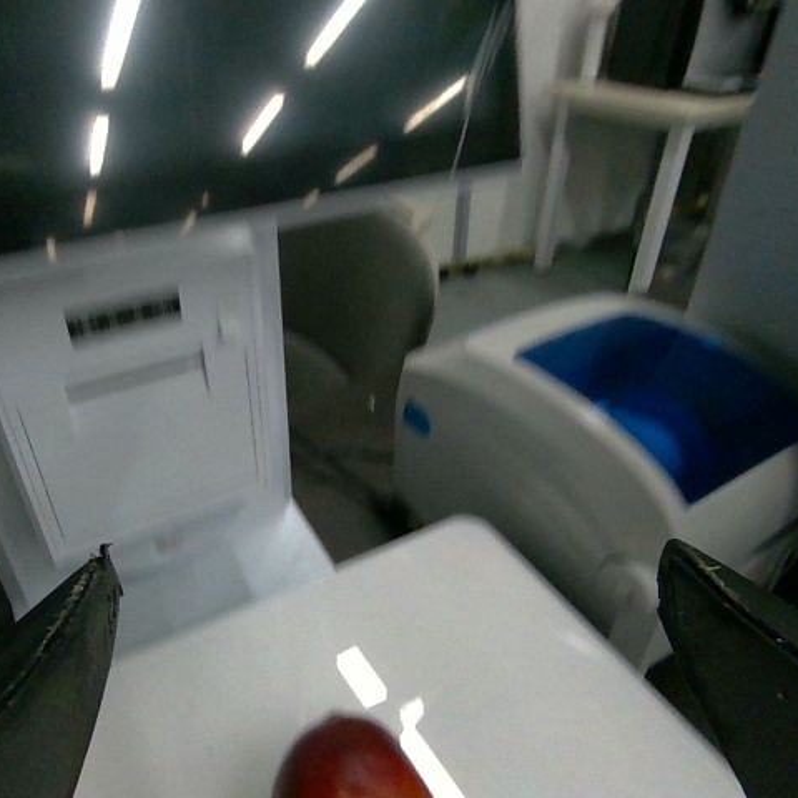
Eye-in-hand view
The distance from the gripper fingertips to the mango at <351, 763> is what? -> It's 0.173 m.
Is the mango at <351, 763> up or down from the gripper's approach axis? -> Go down.
